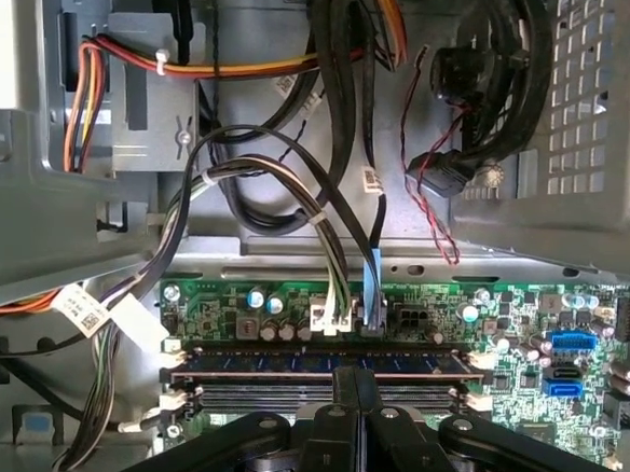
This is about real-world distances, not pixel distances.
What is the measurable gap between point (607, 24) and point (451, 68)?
0.09 meters

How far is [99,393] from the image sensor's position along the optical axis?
0.21m

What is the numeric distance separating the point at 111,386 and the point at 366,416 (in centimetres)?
15.7

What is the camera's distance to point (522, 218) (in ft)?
0.47

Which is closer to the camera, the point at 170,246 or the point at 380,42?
the point at 170,246

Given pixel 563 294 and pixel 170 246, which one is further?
pixel 563 294

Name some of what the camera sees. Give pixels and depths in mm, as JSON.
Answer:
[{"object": "long blue-green ram", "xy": [324, 361], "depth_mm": 195}]

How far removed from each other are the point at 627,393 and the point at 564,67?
0.18m

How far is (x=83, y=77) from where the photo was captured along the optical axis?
189 millimetres

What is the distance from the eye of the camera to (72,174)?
0.14m

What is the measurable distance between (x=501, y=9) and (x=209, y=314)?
0.578ft

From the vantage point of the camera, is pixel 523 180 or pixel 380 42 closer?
pixel 523 180

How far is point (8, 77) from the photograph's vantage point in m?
0.07

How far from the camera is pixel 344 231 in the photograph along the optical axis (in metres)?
0.22

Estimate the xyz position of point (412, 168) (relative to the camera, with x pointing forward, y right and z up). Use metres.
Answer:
(0.185, 0.042, 0.029)

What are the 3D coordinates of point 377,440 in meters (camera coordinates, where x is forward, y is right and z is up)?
(0.100, 0.015, -0.049)

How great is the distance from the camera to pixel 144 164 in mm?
169

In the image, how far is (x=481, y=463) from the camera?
3.79 inches
